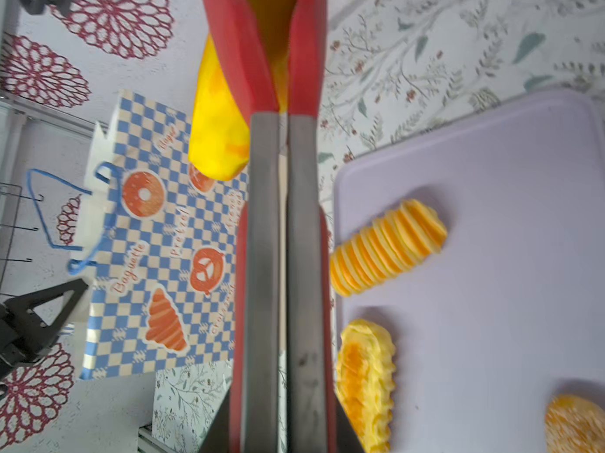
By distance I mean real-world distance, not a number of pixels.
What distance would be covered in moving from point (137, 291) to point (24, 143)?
66.7 centimetres

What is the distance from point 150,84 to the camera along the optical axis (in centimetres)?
66.5

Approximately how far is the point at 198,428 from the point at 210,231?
0.45 meters

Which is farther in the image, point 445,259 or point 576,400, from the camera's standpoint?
point 445,259

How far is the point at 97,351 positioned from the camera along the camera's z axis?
0.870 feet

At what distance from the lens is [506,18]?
0.34 meters

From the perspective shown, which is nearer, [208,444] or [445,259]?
[208,444]

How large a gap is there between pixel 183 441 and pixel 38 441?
321 millimetres

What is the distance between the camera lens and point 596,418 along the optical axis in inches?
8.72

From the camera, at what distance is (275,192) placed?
0.231 ft

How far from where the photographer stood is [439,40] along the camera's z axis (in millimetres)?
380

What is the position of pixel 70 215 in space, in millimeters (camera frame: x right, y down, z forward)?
(-592, -25, 703)

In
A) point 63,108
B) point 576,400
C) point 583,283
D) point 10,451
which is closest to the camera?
point 576,400

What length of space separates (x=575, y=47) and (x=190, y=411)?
2.573ft

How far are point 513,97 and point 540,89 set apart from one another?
0.02 meters

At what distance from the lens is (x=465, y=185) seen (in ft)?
1.08

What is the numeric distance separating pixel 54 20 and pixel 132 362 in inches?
23.51

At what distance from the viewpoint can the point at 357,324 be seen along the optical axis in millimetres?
349

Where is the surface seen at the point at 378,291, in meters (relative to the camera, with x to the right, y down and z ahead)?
(0.093, 0.077, 0.372)

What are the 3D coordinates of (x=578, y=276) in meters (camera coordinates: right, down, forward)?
(0.229, 0.040, 0.261)

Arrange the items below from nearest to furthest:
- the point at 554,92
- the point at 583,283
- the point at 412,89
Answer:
the point at 583,283 < the point at 554,92 < the point at 412,89

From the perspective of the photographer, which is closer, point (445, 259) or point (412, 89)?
point (445, 259)

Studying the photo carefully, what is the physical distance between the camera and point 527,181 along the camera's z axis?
0.967 ft
